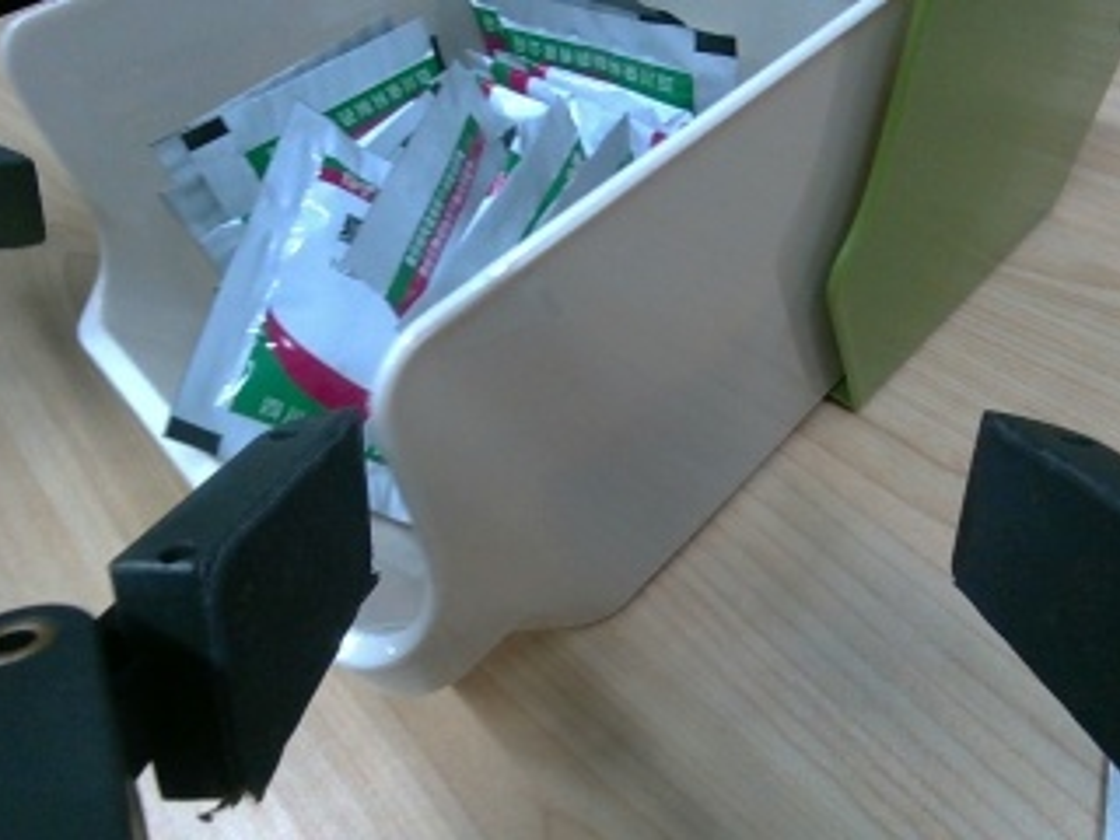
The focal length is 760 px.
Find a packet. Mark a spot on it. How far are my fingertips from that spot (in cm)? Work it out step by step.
Where the fingertips would meet: at (647, 463), depth ≈ 11.2 cm
Packet: at (449, 162), depth ≈ 16.3 cm
Forward = object depth - fingertip depth = 16.3 - 11.2 = 5.1 cm
Right of the fingertips ≈ -3.8 cm
Down from the fingertips ≈ -6.1 cm
Straight-line distance = √(forward² + right² + down²) = √(5.1² + (-3.8)² + (-6.1)²) = 8.8 cm
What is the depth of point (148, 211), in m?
0.177
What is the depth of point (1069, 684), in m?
0.078
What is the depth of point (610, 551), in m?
0.153
